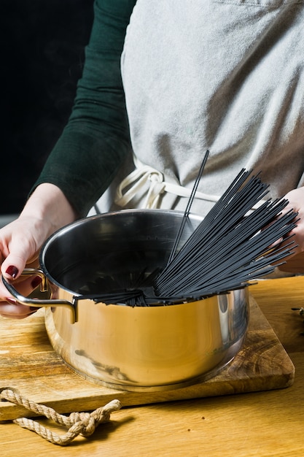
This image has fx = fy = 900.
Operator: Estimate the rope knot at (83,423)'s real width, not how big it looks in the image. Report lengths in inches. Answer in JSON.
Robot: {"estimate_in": 1.2}
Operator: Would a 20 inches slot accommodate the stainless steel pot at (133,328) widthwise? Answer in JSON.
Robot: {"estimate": true}
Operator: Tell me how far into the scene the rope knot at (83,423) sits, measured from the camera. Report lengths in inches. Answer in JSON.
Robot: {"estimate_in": 37.8}
